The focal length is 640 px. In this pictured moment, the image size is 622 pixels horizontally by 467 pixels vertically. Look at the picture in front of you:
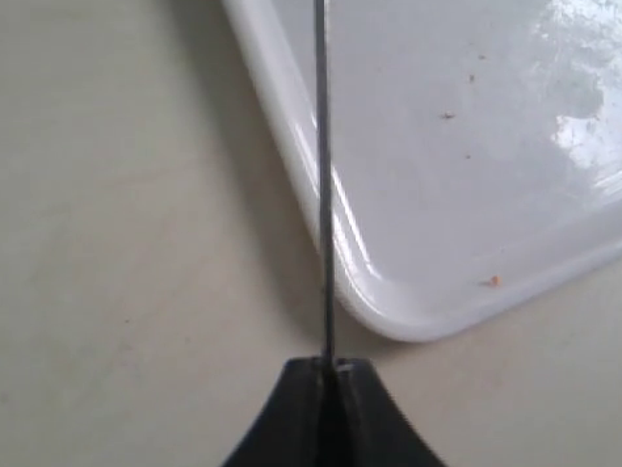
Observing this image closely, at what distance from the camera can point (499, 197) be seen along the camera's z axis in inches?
9.00

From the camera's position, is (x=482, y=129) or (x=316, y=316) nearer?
(x=316, y=316)

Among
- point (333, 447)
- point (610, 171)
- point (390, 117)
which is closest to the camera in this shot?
point (333, 447)

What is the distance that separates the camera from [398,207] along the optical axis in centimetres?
21.6

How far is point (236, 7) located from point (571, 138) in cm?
13.2

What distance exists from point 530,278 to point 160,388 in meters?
0.13

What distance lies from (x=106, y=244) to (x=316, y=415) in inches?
4.44

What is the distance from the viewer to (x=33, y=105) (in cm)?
18.7

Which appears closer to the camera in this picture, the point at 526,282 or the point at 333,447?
the point at 333,447

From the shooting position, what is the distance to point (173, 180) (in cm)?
19.5

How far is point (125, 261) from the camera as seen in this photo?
187 mm

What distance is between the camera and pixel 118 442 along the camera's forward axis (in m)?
0.18

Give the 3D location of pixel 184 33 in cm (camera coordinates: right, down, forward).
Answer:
(-4.0, -6.3, 20.4)

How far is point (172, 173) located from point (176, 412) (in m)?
0.07

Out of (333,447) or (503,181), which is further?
(503,181)

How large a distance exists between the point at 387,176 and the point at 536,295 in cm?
6.5

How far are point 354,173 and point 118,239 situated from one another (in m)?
0.08

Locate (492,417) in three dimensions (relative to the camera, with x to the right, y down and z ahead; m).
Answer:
(0.061, 0.061, 0.215)

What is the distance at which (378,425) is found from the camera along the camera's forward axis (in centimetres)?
9.0

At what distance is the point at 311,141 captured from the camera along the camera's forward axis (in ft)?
0.68

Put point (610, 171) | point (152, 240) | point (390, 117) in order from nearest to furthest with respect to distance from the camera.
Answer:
point (152, 240), point (390, 117), point (610, 171)

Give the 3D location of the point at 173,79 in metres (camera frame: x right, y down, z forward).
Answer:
(-0.042, -0.048, 0.201)

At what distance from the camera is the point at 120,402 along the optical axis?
0.18 m
